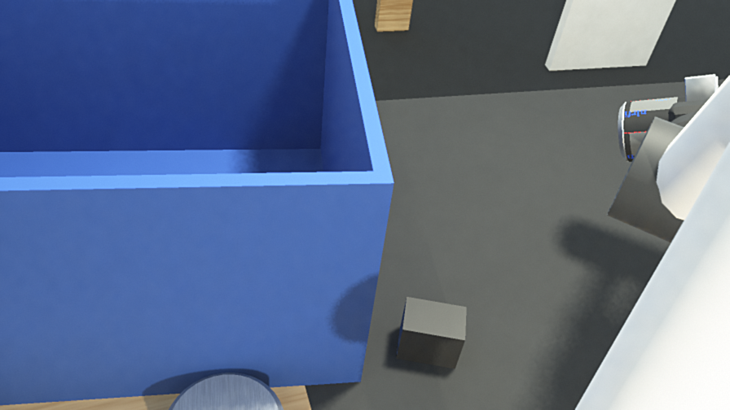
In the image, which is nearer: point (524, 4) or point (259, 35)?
point (259, 35)

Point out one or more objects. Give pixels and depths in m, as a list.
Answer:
- block (432, 333): 0.516 m

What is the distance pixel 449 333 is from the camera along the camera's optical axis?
1.697ft

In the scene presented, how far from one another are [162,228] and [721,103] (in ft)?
0.94

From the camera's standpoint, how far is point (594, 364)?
0.56 meters

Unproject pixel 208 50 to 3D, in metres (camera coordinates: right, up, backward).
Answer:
(-0.150, 0.148, -0.621)

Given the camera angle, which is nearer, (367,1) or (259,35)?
(259,35)

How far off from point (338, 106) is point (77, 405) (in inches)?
12.17

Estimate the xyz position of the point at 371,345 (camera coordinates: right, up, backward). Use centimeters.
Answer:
(0.6, -11.9, -55.3)

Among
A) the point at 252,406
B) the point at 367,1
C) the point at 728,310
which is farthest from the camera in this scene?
the point at 367,1

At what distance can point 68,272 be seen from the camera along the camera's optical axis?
0.39 meters

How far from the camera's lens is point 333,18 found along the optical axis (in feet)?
1.85

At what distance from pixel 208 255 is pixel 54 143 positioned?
14.64 inches

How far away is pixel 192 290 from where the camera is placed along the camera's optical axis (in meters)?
0.42

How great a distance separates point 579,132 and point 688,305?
0.63 metres

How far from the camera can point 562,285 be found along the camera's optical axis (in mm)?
620

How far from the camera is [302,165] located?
70.3 centimetres

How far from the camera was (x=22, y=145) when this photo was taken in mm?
672
